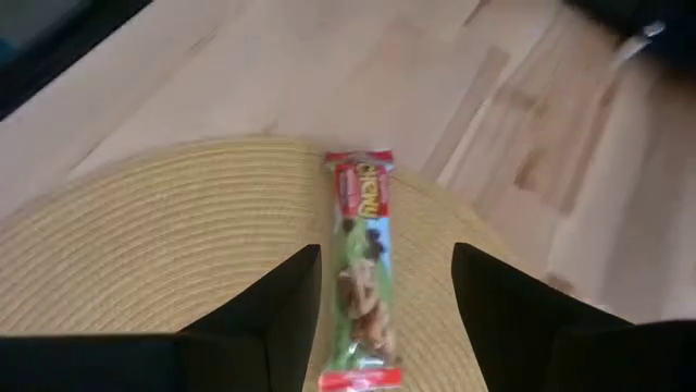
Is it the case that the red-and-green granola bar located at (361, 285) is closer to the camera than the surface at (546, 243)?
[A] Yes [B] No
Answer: [A]
